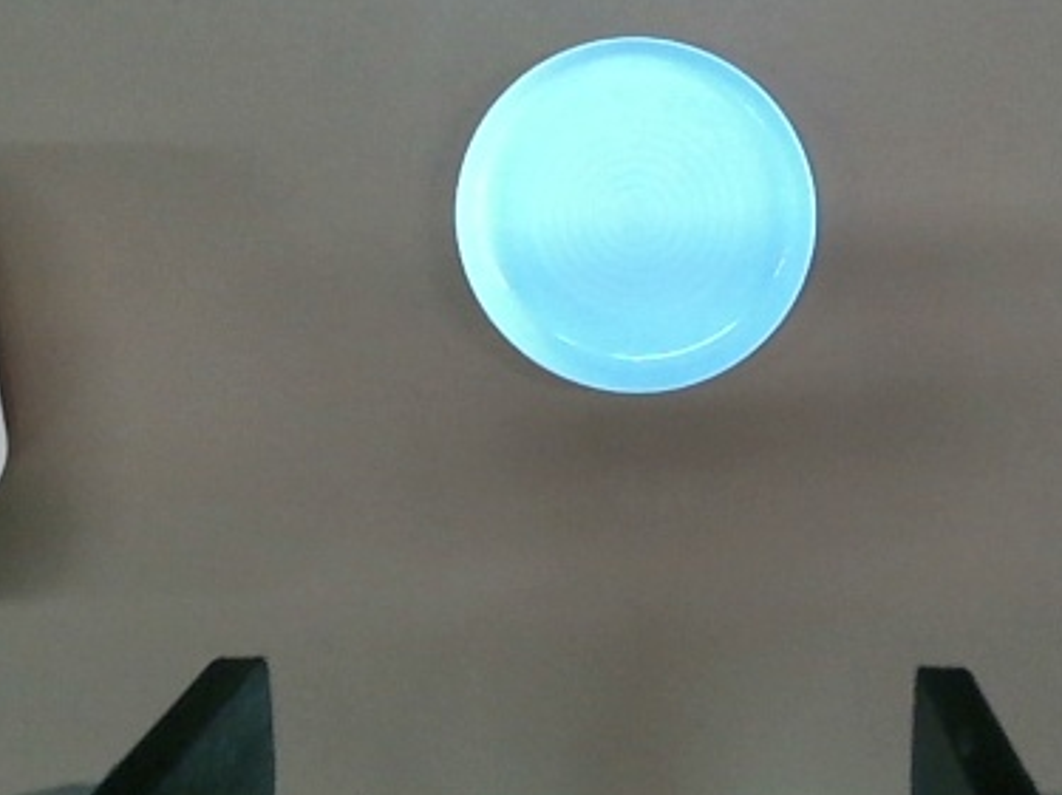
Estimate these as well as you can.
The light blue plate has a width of 19 cm.
